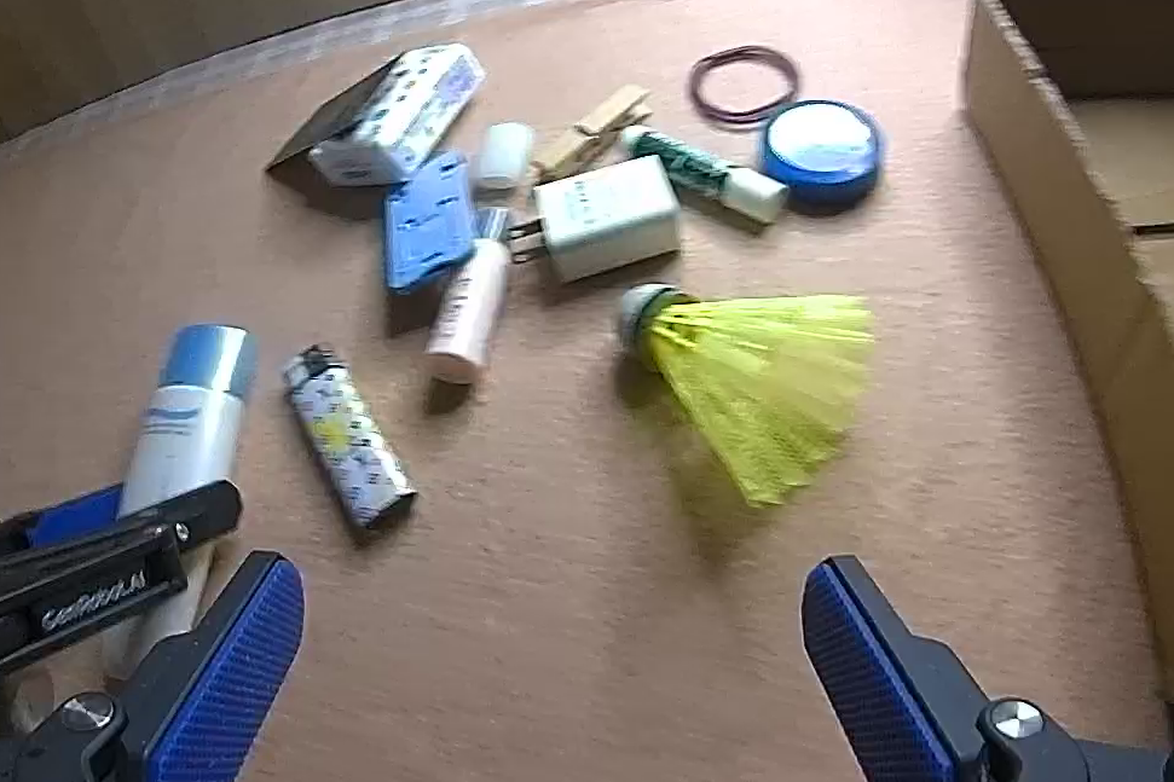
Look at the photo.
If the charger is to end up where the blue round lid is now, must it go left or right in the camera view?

right

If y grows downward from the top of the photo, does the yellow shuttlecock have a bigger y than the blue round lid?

yes

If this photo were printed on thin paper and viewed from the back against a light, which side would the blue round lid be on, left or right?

left

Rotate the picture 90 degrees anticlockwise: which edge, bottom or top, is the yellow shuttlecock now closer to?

top

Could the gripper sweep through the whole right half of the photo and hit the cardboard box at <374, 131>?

no

